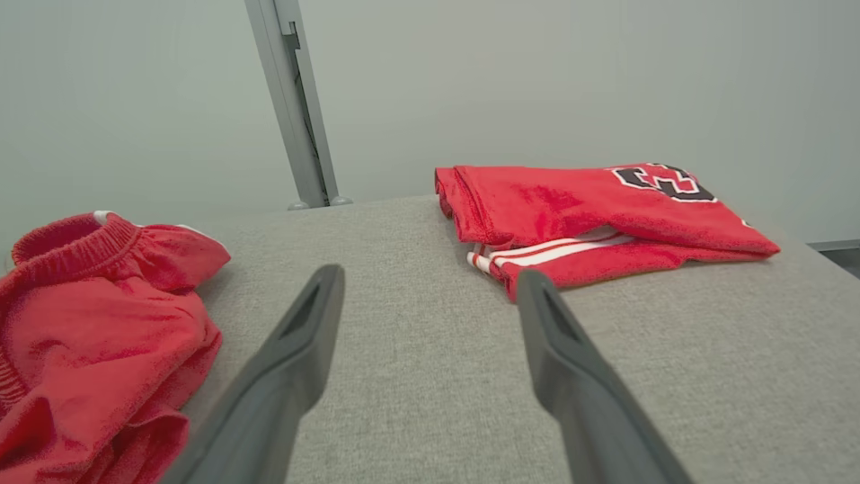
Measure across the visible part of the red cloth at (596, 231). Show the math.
Real size ≈ 20.4 cm
Opposite edges: (457, 233), (753, 229)
Size in pixels = √((753 − 457)² + (233 − 229)²) = 296 px
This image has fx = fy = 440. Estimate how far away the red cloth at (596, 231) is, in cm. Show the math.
Depth = focal length × real size ÷ size in pixels = 440 × 20.4 ÷ 296 = 30.3 cm
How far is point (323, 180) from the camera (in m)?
0.710
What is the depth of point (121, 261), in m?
0.222
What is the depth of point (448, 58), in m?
0.607
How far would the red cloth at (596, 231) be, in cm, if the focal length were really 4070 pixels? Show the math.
Depth = focal length × real size ÷ size in pixels = 4070 × 20.4 ÷ 296 = 280.5 cm
